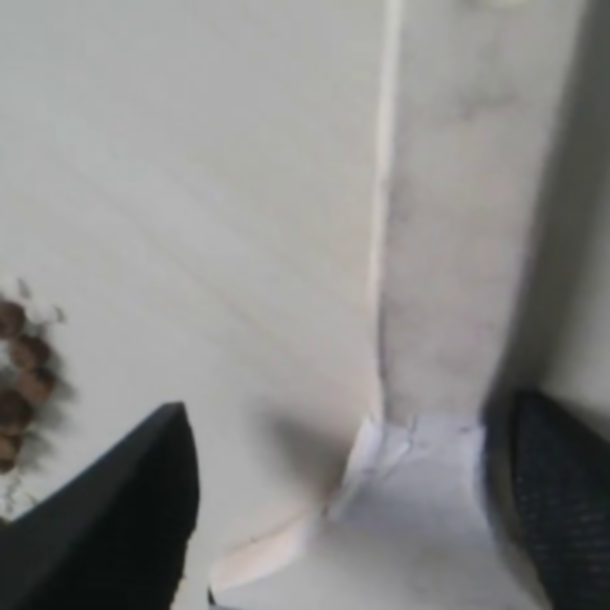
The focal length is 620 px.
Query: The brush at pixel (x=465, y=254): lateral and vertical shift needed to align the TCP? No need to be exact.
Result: Right: 2 cm / up: 4 cm
